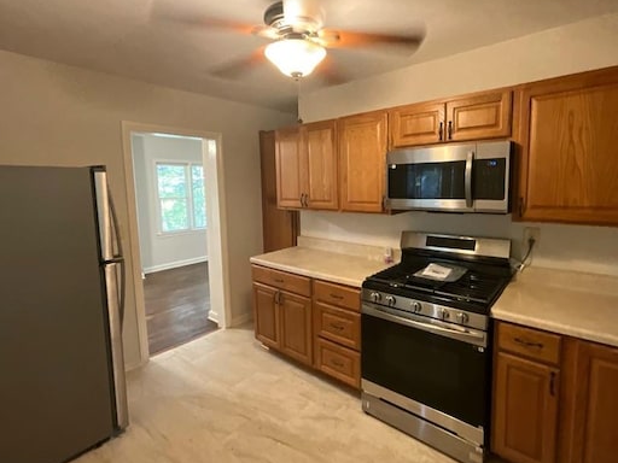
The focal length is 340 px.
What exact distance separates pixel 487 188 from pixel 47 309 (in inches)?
99.2

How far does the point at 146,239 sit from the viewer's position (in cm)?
630

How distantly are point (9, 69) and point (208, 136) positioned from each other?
4.81 ft

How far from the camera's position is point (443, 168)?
2.02 metres

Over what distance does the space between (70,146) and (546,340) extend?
3257 mm

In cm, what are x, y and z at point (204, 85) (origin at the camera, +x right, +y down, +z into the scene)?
(-91, -130, 299)

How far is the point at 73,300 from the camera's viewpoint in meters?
2.01

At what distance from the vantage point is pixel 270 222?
154 inches

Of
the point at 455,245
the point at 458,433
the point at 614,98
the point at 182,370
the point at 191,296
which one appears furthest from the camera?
the point at 191,296

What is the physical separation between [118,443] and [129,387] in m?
0.60

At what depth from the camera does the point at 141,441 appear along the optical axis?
2239mm

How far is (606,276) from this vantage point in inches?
72.7

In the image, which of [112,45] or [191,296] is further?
[191,296]

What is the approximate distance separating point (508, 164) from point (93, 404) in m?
2.80

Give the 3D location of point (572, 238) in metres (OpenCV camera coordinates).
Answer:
(1.61, 0.04, 1.96)

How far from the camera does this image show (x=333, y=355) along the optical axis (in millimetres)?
2570

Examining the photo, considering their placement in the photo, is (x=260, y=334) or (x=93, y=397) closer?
(x=93, y=397)

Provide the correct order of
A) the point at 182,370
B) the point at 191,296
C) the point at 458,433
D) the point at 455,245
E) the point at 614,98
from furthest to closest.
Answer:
the point at 191,296, the point at 182,370, the point at 455,245, the point at 458,433, the point at 614,98

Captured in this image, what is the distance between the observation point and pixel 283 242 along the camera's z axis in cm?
378

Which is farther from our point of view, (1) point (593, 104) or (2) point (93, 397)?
(2) point (93, 397)

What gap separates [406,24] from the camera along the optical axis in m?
1.82

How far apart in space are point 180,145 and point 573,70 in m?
6.16

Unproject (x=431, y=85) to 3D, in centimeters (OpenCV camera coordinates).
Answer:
(93, -110, 243)
